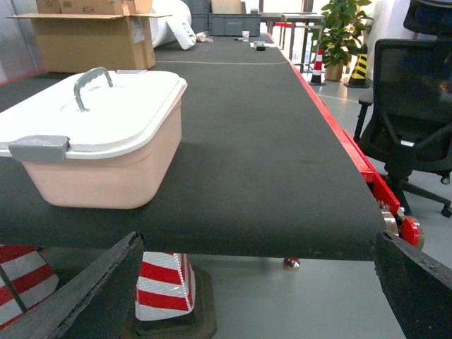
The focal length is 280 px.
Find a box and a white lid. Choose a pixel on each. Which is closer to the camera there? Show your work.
Box: pixel (97, 140), depth ~ 34.8 cm
White lid: pixel (126, 112), depth ~ 41.9 cm
Depths: 34.8 < 41.9
Answer: box
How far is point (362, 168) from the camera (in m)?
0.597
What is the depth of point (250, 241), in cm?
45.8
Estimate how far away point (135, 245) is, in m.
0.095
